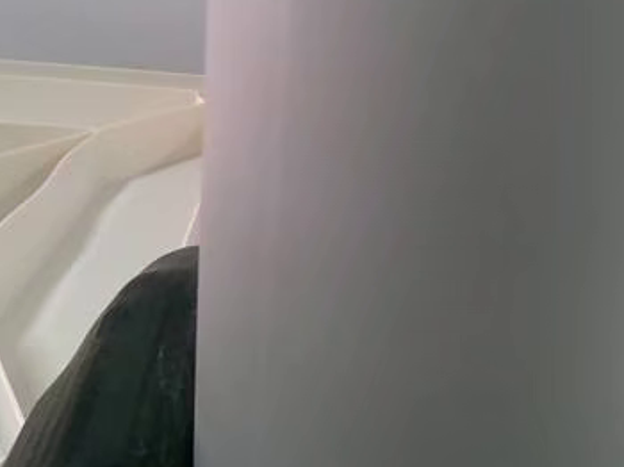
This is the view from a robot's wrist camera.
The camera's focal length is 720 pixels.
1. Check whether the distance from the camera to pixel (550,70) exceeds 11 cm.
no
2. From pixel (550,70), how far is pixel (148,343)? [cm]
approximately 4.0 cm
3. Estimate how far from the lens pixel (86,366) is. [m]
approximately 0.062 m
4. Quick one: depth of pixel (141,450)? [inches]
approximately 2.2 in
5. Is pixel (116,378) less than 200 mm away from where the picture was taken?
yes
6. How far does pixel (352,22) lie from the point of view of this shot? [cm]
approximately 5.2 cm
